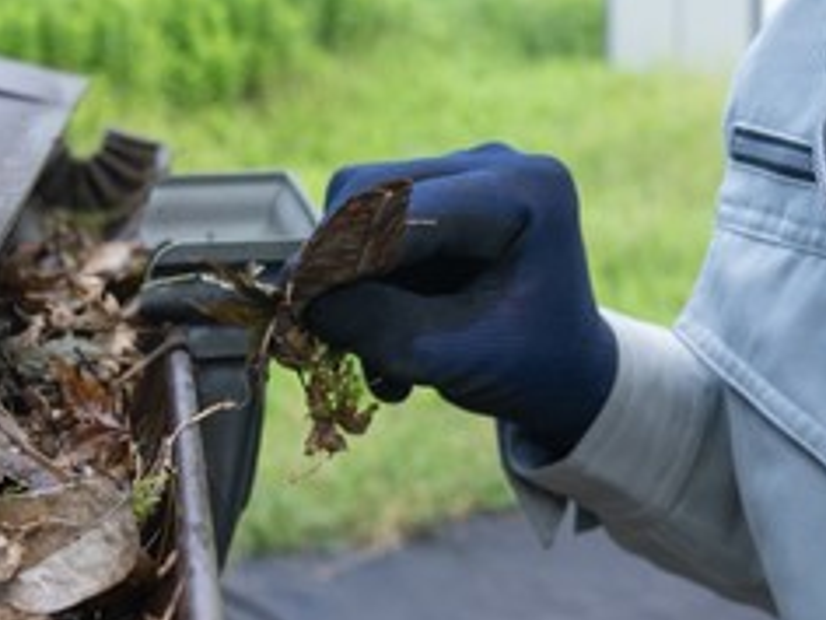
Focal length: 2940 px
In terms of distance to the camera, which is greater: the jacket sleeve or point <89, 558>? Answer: the jacket sleeve
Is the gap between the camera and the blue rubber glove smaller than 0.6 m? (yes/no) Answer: no
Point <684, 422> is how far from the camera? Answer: about 1.28 m
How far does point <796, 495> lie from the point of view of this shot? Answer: about 1.18 m
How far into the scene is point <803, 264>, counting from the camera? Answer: about 1.20 m
